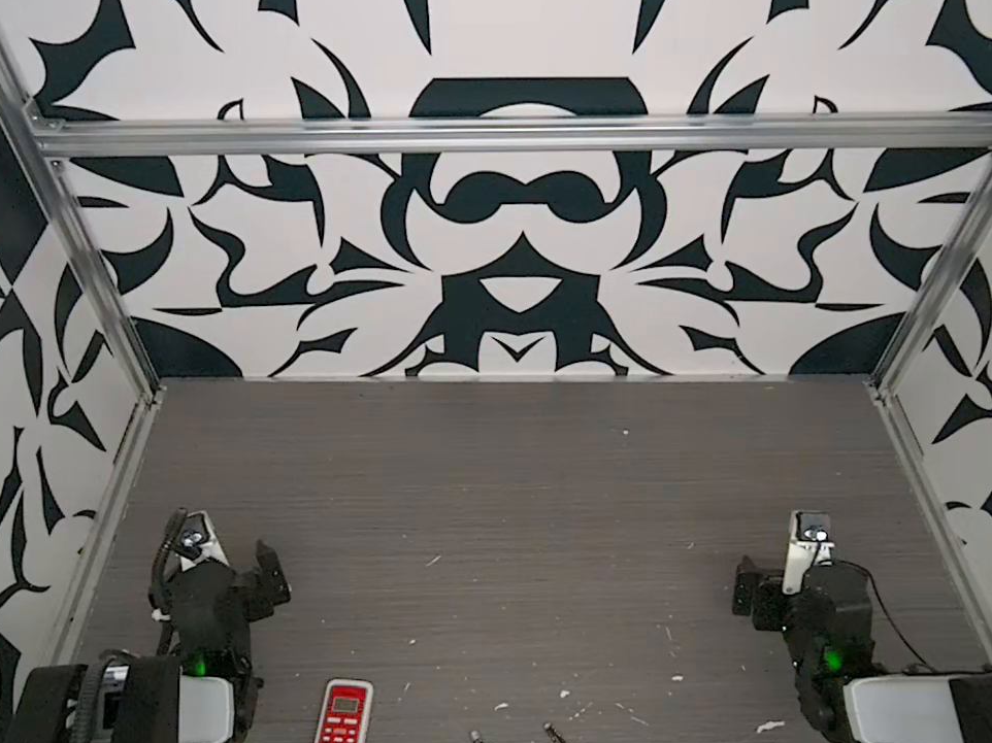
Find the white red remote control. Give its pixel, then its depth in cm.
(340, 733), 86.5 cm
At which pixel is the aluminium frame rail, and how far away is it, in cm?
(348, 128), 95.3 cm
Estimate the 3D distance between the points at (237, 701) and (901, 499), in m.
0.93
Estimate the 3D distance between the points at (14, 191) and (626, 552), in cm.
88.7
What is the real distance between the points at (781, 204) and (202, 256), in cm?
79.3
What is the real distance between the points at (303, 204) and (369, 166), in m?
0.11
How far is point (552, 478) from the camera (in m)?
1.12
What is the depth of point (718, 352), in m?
1.25
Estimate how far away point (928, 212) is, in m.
1.06
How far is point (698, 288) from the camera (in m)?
1.16
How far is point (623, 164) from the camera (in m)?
0.99
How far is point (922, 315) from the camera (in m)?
1.16
